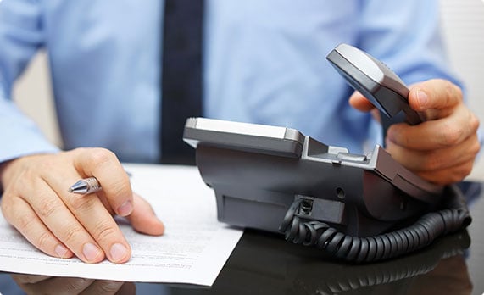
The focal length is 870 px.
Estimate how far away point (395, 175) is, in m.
0.71
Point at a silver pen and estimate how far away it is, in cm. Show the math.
Position in the image: (86, 186)
Edge pixels: (68, 190), (100, 184)
Size in pixels = sqrt((100 - 68)^2 + (190 - 184)^2) = 33 px
Real size ≈ 2.6 cm
Distance = focal length * real size / size in pixels = 870 * 2.6 / 33 = 68.5 cm
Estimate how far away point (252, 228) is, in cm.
77.1
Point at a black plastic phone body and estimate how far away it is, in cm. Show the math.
Position in the image: (328, 179)
Edge pixels: (186, 141), (465, 204)
Size in pixels = sqrt((465 - 186)^2 + (204 - 141)^2) = 286 px
Real size ≈ 23.3 cm
Distance = focal length * real size / size in pixels = 870 * 23.3 / 286 = 70.9 cm
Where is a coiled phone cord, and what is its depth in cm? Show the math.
Position in the image: (376, 242)
Edge pixels: (286, 240), (470, 221)
Size in pixels = sqrt((470 - 286)^2 + (240 - 221)^2) = 185 px
Real size ≈ 14.8 cm
Distance = focal length * real size / size in pixels = 870 * 14.8 / 185 = 69.6 cm
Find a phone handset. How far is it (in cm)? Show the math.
Position in the image: (375, 84)
Edge pixels: (336, 47), (416, 124)
Size in pixels = sqrt((416 - 336)^2 + (124 - 47)^2) = 111 px
Real size ≈ 8.8 cm
Distance = focal length * real size / size in pixels = 870 * 8.8 / 111 = 69.0 cm
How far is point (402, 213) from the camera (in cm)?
75.2
